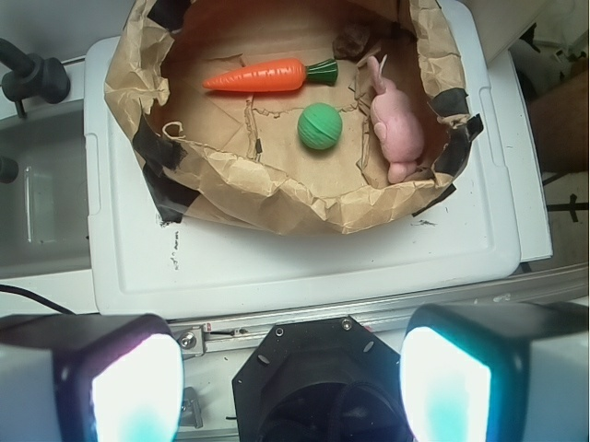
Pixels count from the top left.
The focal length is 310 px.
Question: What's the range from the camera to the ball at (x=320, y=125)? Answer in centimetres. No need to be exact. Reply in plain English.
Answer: It's 28 centimeters away.

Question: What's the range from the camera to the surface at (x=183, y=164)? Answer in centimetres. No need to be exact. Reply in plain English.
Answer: It's 20 centimeters away.

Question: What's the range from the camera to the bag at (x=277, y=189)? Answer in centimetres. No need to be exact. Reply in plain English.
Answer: It's 19 centimeters away.

